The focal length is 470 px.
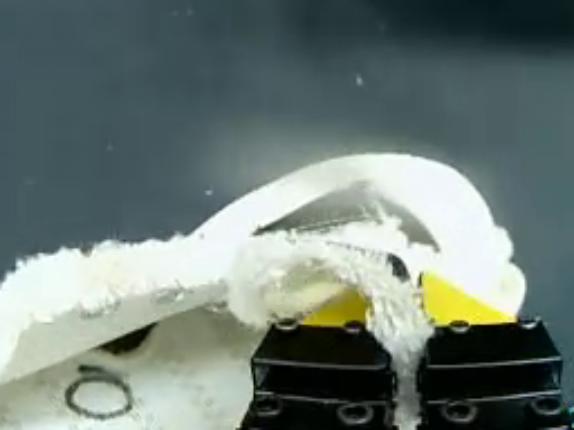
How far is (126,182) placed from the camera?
0.562ft

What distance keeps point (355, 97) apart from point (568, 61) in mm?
163

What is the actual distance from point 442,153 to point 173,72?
13.2 centimetres

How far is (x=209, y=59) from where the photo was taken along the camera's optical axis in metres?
0.176

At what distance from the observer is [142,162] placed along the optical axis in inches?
6.79

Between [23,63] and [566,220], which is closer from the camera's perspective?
[23,63]

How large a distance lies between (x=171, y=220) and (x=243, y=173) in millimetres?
34

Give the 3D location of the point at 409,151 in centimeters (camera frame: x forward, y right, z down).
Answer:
(21.4, 5.7, -3.0)

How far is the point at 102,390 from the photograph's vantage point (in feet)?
0.490

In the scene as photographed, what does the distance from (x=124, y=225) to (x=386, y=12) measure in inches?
5.83

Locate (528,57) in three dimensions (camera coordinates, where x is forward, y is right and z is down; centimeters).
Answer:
(23.8, 13.9, -9.0)

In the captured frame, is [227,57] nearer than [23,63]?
No

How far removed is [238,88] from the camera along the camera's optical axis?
0.598ft

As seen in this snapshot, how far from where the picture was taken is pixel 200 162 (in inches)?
7.12

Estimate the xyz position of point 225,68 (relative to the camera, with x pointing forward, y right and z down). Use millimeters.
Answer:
(179, -26, -56)

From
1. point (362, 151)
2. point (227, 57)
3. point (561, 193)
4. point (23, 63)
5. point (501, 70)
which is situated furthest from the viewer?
point (561, 193)

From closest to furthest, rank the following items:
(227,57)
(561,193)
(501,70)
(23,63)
(23,63), (227,57), (501,70), (561,193)

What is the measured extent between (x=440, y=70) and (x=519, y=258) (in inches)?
4.72

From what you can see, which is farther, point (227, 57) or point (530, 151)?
point (530, 151)

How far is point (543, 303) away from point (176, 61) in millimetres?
248

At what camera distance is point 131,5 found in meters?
0.162

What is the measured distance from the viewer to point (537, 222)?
0.829 feet

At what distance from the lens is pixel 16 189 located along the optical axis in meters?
0.157
